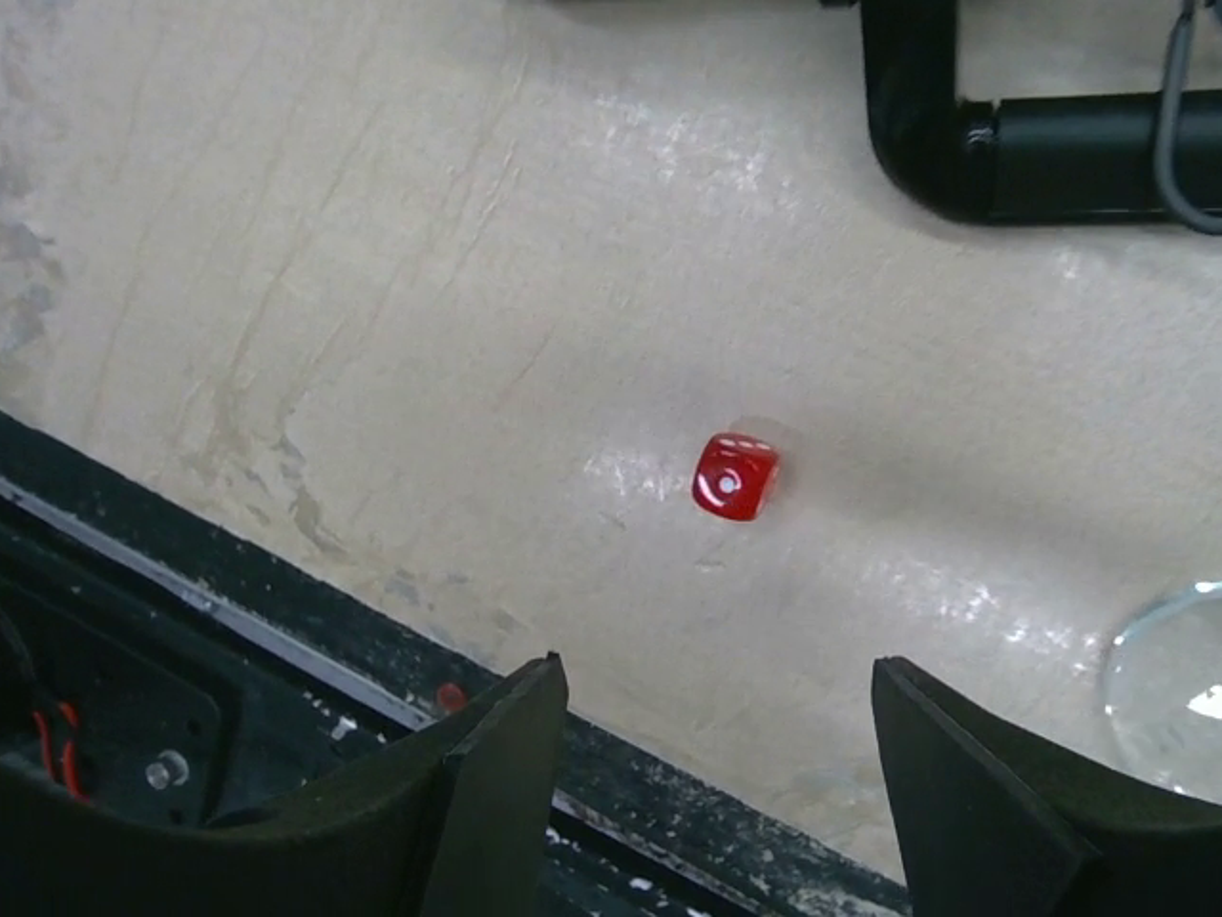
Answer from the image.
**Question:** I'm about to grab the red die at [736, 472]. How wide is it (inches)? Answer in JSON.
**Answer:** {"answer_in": 0.7}

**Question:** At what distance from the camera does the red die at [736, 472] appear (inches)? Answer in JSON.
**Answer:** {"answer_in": 8.0}

